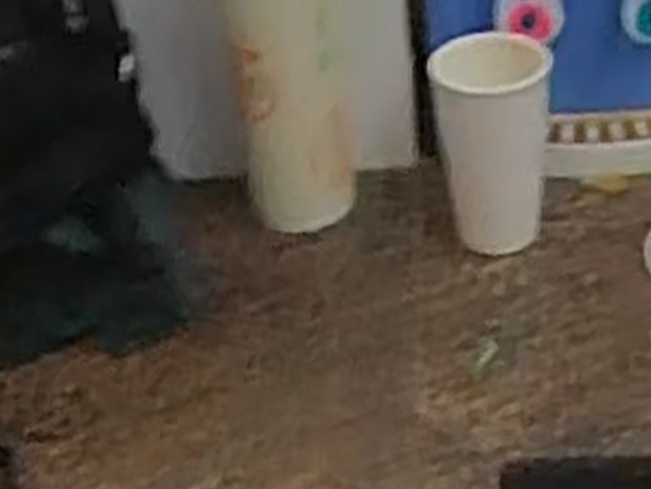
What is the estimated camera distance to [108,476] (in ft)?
2.848

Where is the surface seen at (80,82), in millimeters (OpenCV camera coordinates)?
(-197, -130, 1030)

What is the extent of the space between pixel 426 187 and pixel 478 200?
0.046 meters

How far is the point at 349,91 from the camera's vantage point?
1.003 m

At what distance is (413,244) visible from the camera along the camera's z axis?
3.475ft

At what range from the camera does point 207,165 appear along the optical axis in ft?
3.660

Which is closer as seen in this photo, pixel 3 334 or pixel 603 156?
pixel 3 334

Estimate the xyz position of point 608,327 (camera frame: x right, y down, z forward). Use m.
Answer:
(0.202, 0.059, 0.927)

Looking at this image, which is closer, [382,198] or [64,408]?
[64,408]

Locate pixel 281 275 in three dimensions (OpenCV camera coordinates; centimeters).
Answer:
(-3.4, 2.4, 100.8)

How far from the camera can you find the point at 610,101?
3.693 ft

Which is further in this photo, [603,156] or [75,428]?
[603,156]

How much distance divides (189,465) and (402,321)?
20.3cm

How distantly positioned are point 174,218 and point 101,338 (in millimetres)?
116

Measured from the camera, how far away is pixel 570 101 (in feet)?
3.683

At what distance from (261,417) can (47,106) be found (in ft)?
1.074

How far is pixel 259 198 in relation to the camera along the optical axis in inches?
43.60

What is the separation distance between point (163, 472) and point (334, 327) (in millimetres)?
179

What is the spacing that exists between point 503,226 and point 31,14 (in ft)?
1.404

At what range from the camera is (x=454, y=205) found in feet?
3.555

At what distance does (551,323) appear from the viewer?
93.5 centimetres
